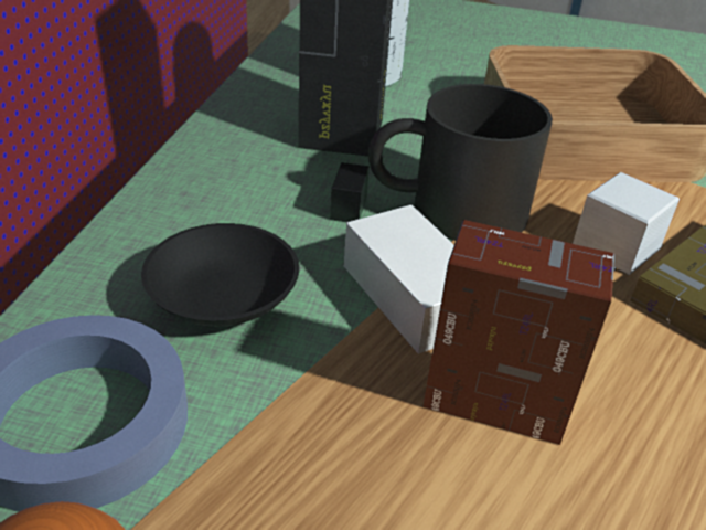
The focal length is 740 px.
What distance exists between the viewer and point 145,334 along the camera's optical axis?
39.4 cm

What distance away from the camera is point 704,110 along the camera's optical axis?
610mm

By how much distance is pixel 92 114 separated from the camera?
68.2 centimetres

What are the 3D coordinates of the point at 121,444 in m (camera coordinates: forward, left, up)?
(0.337, 0.105, -0.081)

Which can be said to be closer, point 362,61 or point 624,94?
point 362,61

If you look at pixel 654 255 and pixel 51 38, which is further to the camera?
pixel 51 38

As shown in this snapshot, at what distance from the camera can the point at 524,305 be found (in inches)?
13.19

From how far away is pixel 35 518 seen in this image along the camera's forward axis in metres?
0.261

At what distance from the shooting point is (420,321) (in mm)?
413

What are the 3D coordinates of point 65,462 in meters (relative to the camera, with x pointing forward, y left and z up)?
(0.328, 0.127, -0.087)

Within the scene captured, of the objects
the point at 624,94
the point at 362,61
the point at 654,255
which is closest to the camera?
the point at 654,255

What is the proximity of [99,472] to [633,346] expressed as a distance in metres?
0.304

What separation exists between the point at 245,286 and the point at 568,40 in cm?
54.7

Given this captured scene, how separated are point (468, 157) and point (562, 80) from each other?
0.888 feet

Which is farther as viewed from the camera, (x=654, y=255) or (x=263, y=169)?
(x=263, y=169)

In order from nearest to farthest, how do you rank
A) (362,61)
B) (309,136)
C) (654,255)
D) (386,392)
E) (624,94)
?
(386,392) → (654,255) → (362,61) → (309,136) → (624,94)

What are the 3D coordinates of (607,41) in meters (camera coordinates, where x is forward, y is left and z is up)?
(0.832, -0.284, 0.250)

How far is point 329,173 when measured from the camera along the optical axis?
577 millimetres

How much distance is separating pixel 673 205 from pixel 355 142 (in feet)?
0.790

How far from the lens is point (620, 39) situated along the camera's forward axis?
840 mm

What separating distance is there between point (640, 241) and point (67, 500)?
0.364 m

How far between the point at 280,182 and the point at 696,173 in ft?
1.082

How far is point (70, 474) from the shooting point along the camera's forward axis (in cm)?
32.4
